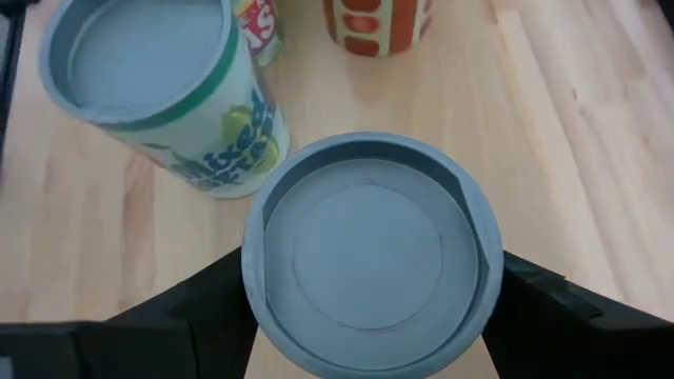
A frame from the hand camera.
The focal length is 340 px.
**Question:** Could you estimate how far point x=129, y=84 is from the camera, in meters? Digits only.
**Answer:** 0.111

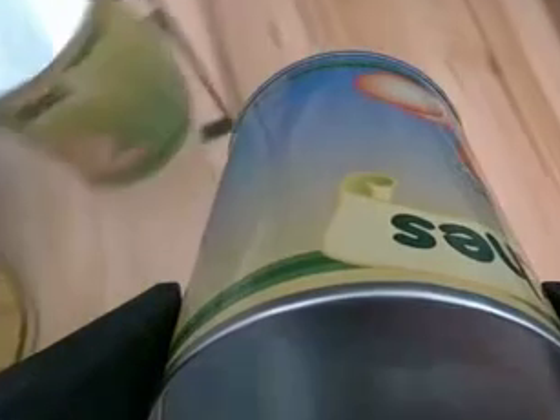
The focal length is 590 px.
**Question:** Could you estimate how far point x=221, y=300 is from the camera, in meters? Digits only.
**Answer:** 0.079

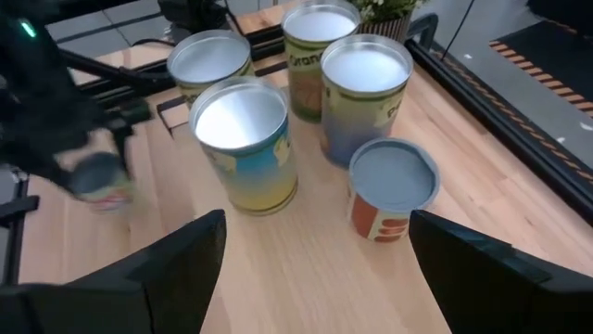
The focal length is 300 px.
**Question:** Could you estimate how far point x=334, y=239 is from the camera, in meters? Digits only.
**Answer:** 0.251

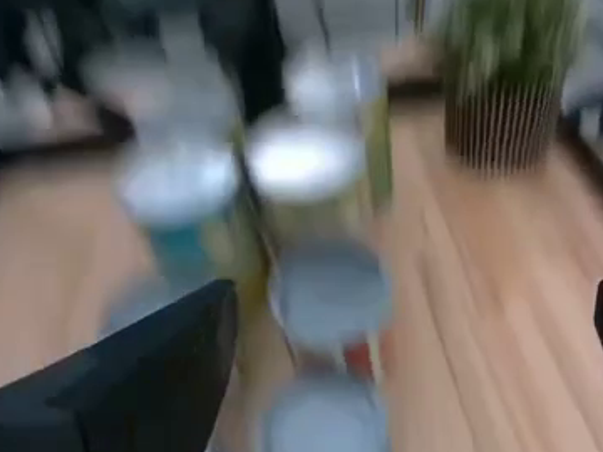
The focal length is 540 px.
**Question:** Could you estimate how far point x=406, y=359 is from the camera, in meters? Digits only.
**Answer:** 0.454

